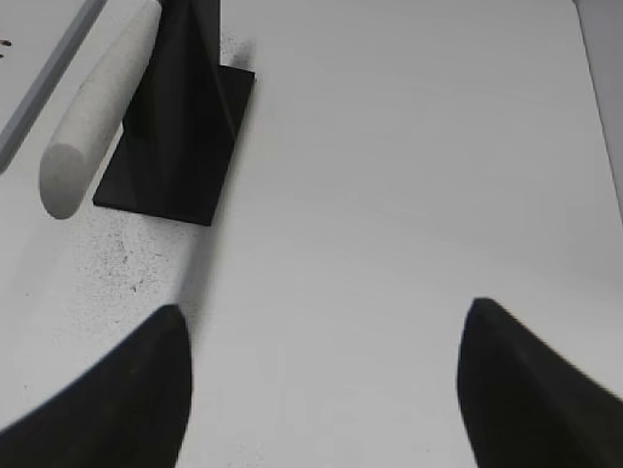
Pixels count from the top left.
Give me the depth of point column 447, row 142.
A: 10 inches
B: 19 inches
Answer: B
Find the depth of point column 142, row 417. (Unit: inches) Roughly is fine.
Answer: 4 inches.
Quick check: how far is point column 369, row 340 from point column 447, row 142?
A: 4 inches
B: 7 inches
Answer: B
checking depth order, point column 183, row 43 or point column 430, row 195 nearer the camera?
A: point column 183, row 43
B: point column 430, row 195
Answer: A
If you measured from the camera, would point column 538, row 300 or point column 67, row 451 be closer?
A: point column 67, row 451
B: point column 538, row 300
Answer: A
Where along the depth axis is point column 369, row 340, counting from the camera?
A: 14 inches
B: 7 inches
Answer: A
Any idea how far point column 538, row 300 is from point column 142, row 417?
A: 8 inches
B: 26 inches
C: 14 inches
Answer: C
